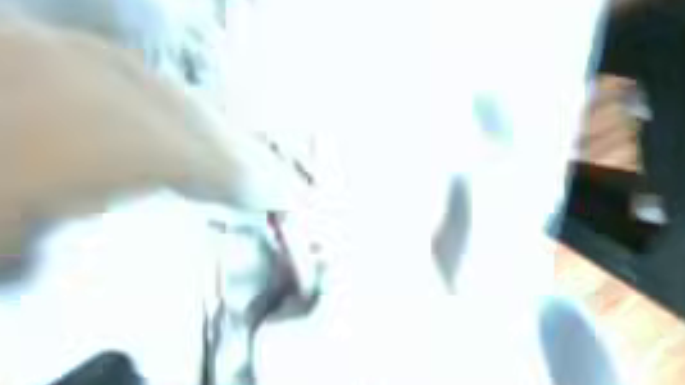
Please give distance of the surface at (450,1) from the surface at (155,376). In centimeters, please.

11.0 centimeters

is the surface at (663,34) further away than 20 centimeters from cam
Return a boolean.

false

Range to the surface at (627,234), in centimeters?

16.5 centimeters

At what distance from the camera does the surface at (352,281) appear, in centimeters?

20.9 centimeters

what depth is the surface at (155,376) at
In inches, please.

7.6 inches

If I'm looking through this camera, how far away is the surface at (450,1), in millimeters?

202 millimeters

